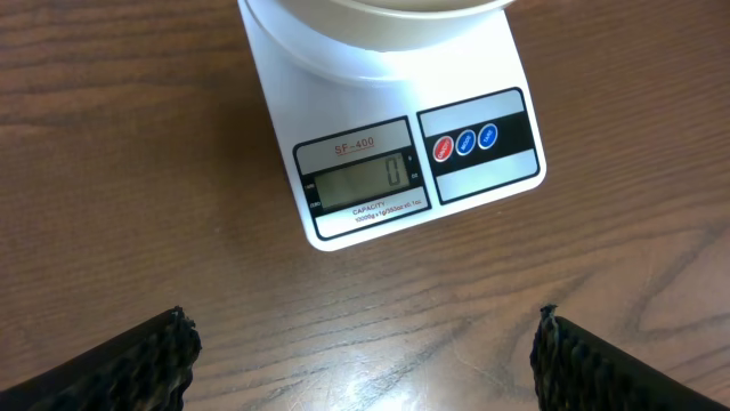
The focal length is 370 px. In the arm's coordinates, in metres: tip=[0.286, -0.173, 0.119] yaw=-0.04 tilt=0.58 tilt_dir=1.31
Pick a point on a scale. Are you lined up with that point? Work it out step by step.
Scale: at (406, 125)
Spot straight below the gripper: (336, 286)
Error right in the picture ~ 0.037 m
Error up in the picture ~ 0.092 m
Picture right, in the arm's axes = (cos(yaw), sin(yaw)) = (cos(-0.04), sin(-0.04)) = (0.999, -0.040)
Picture up, in the arm's axes = (-sin(yaw), cos(yaw)) = (0.040, 0.999)
Move = error right * picture right + error up * picture up = 0.037 * (0.999, -0.040) + 0.092 * (0.040, 0.999) = (0.041, 0.090) m
Goal = tip + move = (0.286, -0.173) + (0.041, 0.090) = (0.327, -0.083) m
Length of the move = sqrt(0.041**2 + 0.090**2) = 0.099 m
Lined up (within 0.02 m)? 0.099 >= 0.02, so no
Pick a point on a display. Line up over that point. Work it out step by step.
Display: at (376, 177)
Spot straight below the gripper: (336, 286)
Error right in the picture ~ 0.021 m
Error up in the picture ~ 0.062 m
Picture right, in the arm's axes = (cos(yaw), sin(yaw)) = (cos(-0.04), sin(-0.04)) = (0.999, -0.040)
Picture up, in the arm's axes = (-sin(yaw), cos(yaw)) = (0.040, 0.999)
Move = error right * picture right + error up * picture up = 0.021 * (0.999, -0.040) + 0.062 * (0.040, 0.999) = (0.023, 0.061) m
Goal = tip + move = (0.286, -0.173) + (0.023, 0.061) = (0.309, -0.112) m
Length of the move = sqrt(0.023**2 + 0.061**2) = 0.065 m
Lined up to begin with (within 0.02 m)? 0.065 >= 0.02, so no
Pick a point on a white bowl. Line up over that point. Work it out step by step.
White bowl: at (379, 29)
Spot straight below the gripper: (336, 286)
Error right in the picture ~ 0.009 m
Error up in the picture ~ 0.104 m
Picture right, in the arm's axes = (cos(yaw), sin(yaw)) = (cos(-0.04), sin(-0.04)) = (0.999, -0.040)
Picture up, in the arm's axes = (-sin(yaw), cos(yaw)) = (0.040, 0.999)
Move = error right * picture right + error up * picture up = 0.009 * (0.999, -0.040) + 0.104 * (0.040, 0.999) = (0.013, 0.104) m
Goal = tip + move = (0.286, -0.173) + (0.013, 0.104) = (0.299, -0.069) m
Length of the move = sqrt(0.013**2 + 0.104**2) = 0.105 m
Lined up to begin with (within 0.02 m)? 0.105 >= 0.02, so no
